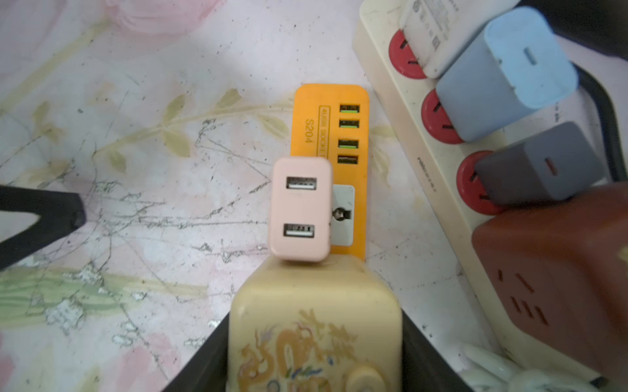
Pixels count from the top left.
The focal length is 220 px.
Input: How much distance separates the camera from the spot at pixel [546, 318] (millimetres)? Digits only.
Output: 94
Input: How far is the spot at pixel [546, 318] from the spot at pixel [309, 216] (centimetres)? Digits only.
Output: 11.0
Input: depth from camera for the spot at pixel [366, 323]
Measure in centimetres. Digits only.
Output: 6.7
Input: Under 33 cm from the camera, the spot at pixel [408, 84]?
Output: yes
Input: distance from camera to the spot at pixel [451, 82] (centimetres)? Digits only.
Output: 12.3
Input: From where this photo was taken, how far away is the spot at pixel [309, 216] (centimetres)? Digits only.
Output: 8.7
